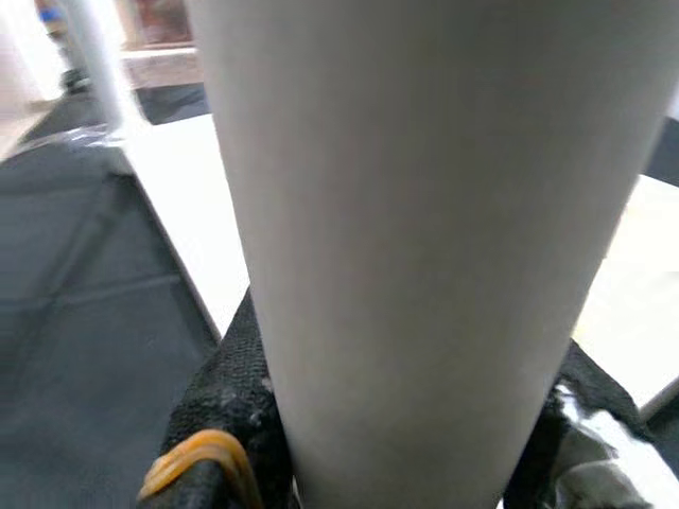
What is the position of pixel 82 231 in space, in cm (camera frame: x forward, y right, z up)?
(33.1, -20.0, 1.4)

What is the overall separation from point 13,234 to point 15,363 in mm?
149

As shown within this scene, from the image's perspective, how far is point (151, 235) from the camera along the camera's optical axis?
318mm

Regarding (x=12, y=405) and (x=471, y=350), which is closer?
(x=471, y=350)

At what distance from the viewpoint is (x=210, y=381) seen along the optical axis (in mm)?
60

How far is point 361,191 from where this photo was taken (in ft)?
0.152

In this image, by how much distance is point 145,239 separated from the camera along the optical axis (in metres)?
0.315

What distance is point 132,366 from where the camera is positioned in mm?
225

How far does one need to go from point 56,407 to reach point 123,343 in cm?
4.3

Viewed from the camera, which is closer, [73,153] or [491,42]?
[491,42]

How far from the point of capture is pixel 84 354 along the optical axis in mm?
234

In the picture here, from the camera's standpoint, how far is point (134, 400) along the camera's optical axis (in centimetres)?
20.8

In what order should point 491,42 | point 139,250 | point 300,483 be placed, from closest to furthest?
point 491,42, point 300,483, point 139,250

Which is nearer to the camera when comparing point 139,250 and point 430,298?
point 430,298

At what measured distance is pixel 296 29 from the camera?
0.040 m

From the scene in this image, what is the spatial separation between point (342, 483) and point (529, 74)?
55mm

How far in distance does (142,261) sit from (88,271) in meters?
0.036

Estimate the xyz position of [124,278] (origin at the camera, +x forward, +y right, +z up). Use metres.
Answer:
(0.282, -0.142, -0.019)

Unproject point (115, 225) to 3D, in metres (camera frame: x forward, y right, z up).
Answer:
(0.334, -0.176, 0.019)

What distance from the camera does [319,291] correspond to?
2.13 inches

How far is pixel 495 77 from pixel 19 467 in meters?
0.239

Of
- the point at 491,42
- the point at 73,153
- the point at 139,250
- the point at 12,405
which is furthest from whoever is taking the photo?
the point at 73,153

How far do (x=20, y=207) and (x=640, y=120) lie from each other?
1.468ft
